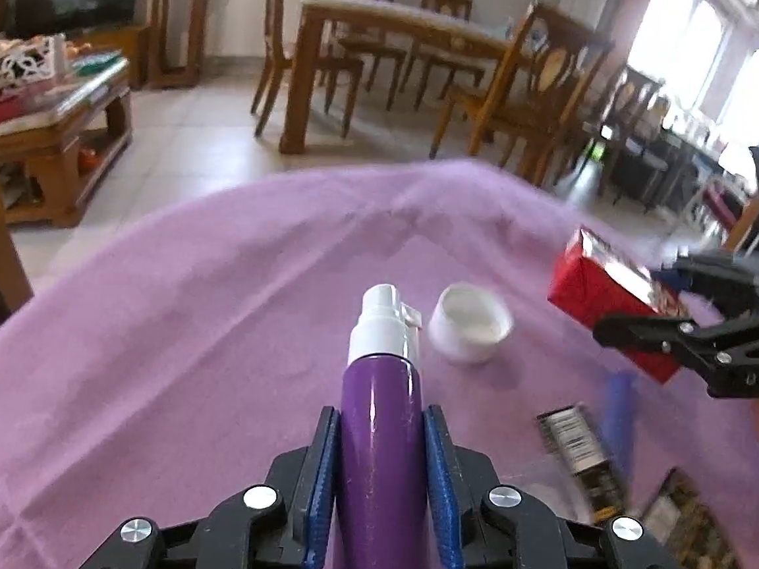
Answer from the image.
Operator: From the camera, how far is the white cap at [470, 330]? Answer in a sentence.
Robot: It's 19.4 cm away.
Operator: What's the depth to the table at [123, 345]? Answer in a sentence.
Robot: It's about 14.4 cm away.
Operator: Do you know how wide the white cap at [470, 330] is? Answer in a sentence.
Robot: I'd estimate 3.7 cm.
